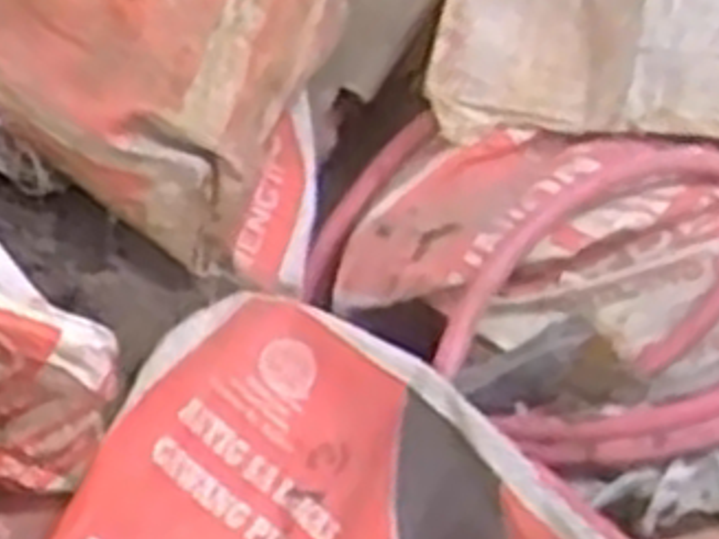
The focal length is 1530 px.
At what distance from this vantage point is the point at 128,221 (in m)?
0.98

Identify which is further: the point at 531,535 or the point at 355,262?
the point at 355,262

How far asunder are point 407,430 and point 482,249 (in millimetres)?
155

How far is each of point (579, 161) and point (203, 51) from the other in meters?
0.27

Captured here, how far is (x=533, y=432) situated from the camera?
2.955 ft

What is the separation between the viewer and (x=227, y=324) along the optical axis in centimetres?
94.5

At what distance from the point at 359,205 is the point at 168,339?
0.23m

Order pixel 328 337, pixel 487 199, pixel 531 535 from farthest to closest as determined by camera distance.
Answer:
pixel 487 199 → pixel 328 337 → pixel 531 535

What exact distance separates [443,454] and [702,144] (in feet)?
0.92

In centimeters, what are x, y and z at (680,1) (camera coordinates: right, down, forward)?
(20.9, -17.5, 100.0)

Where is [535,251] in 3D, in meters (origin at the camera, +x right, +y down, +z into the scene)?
(0.110, -0.011, 0.966)

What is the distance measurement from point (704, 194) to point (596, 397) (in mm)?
149

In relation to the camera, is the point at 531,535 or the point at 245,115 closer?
the point at 531,535

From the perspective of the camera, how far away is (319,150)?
1158 millimetres

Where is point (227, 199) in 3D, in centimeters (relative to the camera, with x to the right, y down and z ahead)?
(-8.2, -4.4, 94.9)

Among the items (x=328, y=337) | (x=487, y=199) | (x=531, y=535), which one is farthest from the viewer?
(x=487, y=199)

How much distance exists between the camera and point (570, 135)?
105.0 cm

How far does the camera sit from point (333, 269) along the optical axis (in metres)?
1.08

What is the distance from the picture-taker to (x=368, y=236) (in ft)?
3.45

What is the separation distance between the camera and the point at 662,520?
88.8cm

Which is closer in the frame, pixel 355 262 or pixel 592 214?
pixel 592 214

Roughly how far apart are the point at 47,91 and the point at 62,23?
0.04 metres

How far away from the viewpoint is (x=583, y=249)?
0.97m
